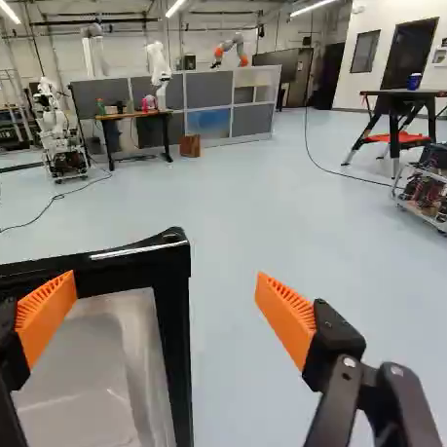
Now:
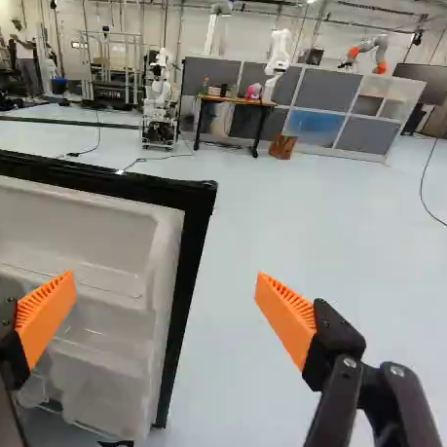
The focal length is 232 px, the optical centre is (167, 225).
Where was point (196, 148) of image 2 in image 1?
[112, 168]
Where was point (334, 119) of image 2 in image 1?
[223, 112]
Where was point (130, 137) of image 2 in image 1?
[35, 176]
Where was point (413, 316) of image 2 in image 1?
[350, 259]
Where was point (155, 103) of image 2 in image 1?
[53, 134]
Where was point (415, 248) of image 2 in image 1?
[324, 201]
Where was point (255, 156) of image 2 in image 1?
[170, 161]
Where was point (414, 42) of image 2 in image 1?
[259, 35]
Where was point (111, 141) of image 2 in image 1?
[15, 186]
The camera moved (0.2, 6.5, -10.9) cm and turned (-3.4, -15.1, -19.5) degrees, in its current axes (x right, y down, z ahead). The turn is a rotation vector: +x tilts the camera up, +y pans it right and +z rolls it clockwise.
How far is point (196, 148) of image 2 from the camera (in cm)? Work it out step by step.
In image 1: (112, 168)
Lens distortion: small
Without the rotation = (112, 168) rotated by (3.4, 15.1, 19.5) degrees = (197, 149)
Disparity in x = 197 − 196 = 1 px, too small to triangulate
Estimated depth ≈ 345.6 cm
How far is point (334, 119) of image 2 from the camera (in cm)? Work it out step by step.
In image 1: (223, 112)
Lens distortion: small
Without the rotation = (223, 112) rotated by (3.4, 15.1, 19.5) degrees = (341, 119)
Disparity in x = 341 − 334 = 7 px, too small to triangulate
Estimated depth ≈ 345.1 cm
